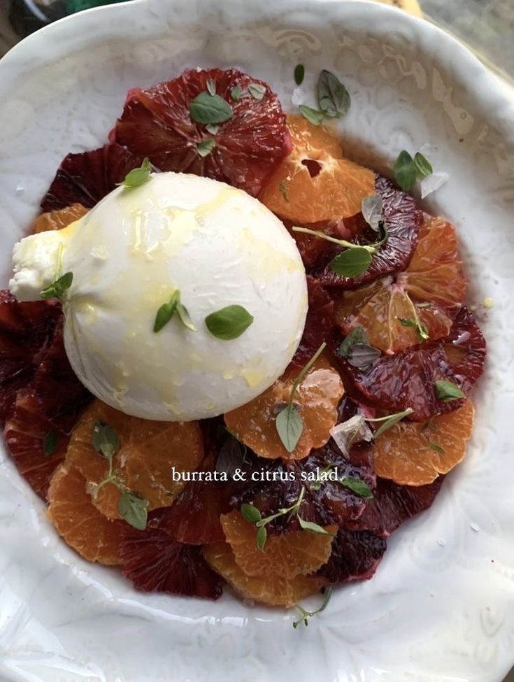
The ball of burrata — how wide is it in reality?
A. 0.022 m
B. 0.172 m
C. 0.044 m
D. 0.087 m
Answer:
D.
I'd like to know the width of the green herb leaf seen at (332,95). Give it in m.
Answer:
0.013 m
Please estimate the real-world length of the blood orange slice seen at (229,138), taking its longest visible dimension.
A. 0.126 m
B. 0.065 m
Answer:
B.
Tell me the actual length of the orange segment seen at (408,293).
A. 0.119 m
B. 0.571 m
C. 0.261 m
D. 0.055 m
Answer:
D.
